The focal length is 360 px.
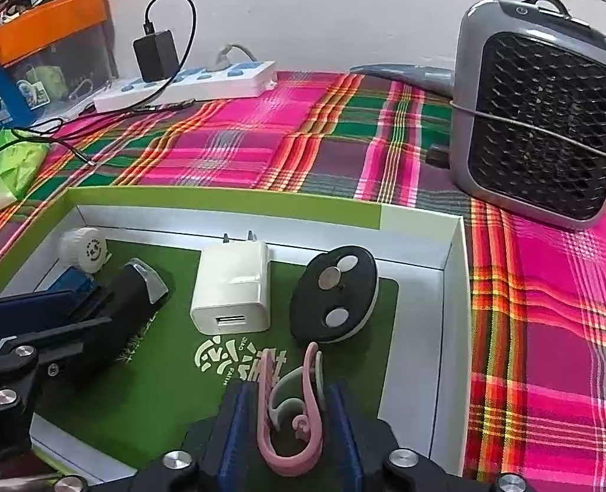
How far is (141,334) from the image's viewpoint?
0.513 ft

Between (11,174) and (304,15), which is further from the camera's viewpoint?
(304,15)

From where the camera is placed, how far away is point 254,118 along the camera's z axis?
33.5 centimetres

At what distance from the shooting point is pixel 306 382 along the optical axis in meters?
0.116

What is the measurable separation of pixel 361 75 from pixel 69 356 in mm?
436

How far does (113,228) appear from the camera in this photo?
21.9 centimetres

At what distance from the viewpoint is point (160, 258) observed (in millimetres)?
194

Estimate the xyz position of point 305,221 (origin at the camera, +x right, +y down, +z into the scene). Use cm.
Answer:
(0.1, -1.2, 17.7)

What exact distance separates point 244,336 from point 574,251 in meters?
0.206

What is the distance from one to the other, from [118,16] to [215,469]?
30.45 inches

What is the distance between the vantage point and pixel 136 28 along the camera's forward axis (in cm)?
55.8

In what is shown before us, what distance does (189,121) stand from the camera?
0.341m

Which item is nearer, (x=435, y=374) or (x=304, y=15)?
(x=435, y=374)

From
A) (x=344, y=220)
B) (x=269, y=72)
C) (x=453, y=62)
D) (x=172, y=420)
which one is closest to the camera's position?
(x=172, y=420)

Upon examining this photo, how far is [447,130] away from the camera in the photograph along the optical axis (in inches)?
11.77

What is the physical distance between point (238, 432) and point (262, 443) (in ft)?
0.072

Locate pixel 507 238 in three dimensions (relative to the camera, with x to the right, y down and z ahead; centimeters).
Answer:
(11.9, -0.8, 18.9)

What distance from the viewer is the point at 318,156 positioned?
262 mm

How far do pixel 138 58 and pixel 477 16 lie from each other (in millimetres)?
405

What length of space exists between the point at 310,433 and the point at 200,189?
13.0cm

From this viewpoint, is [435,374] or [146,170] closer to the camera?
[435,374]

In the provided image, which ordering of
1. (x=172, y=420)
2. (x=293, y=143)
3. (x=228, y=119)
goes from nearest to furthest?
(x=172, y=420), (x=293, y=143), (x=228, y=119)

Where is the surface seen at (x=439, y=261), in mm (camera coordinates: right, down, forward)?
(67, 6, 170)
